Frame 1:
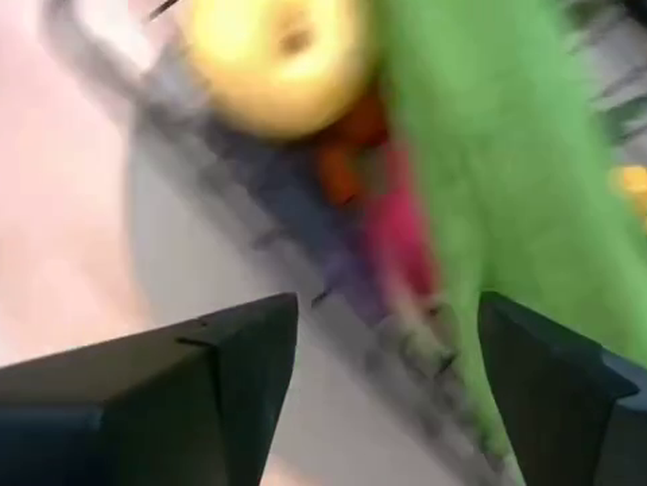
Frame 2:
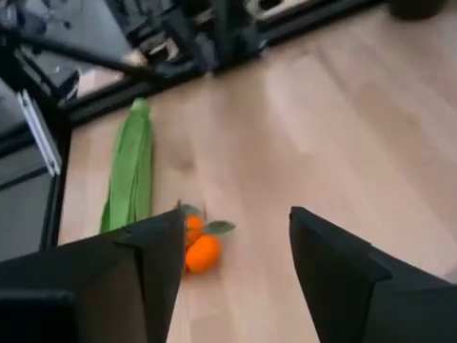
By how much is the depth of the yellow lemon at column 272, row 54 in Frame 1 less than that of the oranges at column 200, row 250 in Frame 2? 188 mm.
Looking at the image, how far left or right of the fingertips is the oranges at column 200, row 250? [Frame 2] Left by 20 mm.
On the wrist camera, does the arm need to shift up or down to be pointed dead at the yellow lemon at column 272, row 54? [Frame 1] Up.
